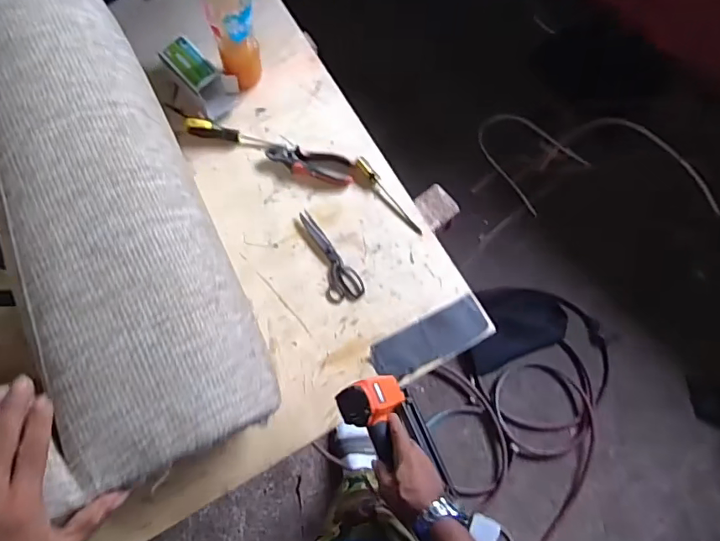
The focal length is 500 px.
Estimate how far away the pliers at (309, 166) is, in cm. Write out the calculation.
Opposite edges: (265, 153), (352, 174)
Real size parallel to the image plane ≈ 17.4 cm
Size in the image = sqrt((352 - 265)^2 + (174 - 153)^2) = 89 px
Distance from the camera = focal length * real size / size in the image = 500 * 17.4 / 89 = 97.8 cm
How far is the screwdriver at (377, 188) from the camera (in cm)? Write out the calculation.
Opposite edges: (357, 157), (419, 235)
Real size parallel to the image plane ≈ 19.2 cm
Size in the image = sqrt((419 - 357)^2 + (235 - 157)^2) = 100 px
Distance from the camera = focal length * real size / size in the image = 500 * 19.2 / 100 = 96.0 cm
